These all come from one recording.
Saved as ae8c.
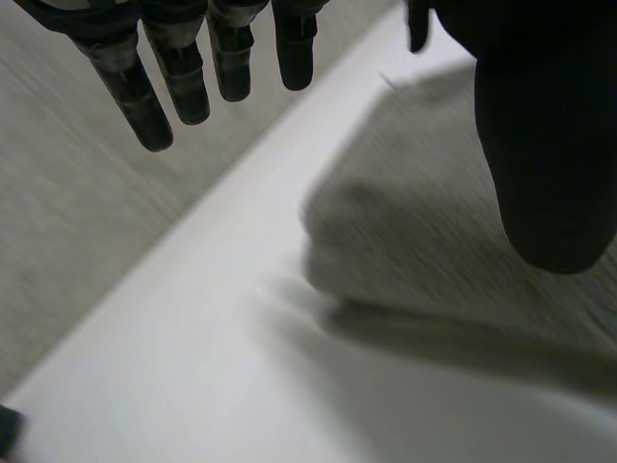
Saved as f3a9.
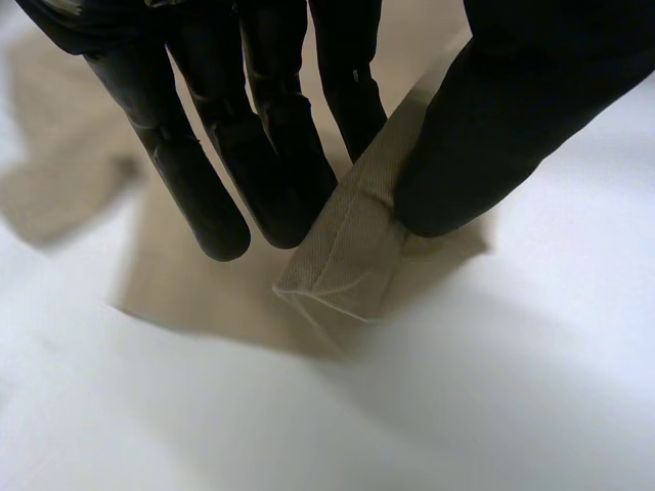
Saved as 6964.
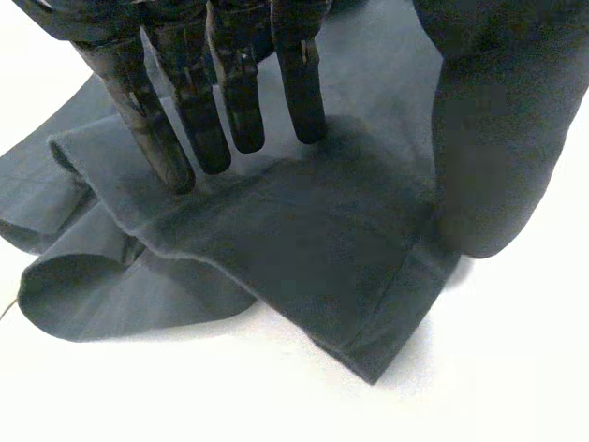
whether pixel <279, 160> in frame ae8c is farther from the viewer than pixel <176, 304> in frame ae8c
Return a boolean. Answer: true
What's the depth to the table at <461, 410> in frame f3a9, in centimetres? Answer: 24.1
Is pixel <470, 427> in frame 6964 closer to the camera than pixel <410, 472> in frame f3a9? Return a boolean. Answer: true
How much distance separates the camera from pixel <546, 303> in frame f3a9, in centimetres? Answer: 25.8
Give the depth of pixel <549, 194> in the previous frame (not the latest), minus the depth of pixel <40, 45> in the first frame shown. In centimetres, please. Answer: -24.5
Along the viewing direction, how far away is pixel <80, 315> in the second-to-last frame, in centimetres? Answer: 30.4
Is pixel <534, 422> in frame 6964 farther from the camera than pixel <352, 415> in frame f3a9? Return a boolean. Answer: false
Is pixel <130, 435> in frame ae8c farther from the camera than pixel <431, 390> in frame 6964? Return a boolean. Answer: true
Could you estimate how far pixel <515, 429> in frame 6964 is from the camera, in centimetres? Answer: 19.0
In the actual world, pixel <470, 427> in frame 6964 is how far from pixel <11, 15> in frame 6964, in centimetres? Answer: 71.9
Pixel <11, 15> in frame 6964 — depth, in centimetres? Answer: 52.4
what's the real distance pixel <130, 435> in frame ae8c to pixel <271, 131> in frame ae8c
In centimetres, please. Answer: 54.5
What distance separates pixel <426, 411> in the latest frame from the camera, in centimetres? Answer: 20.2
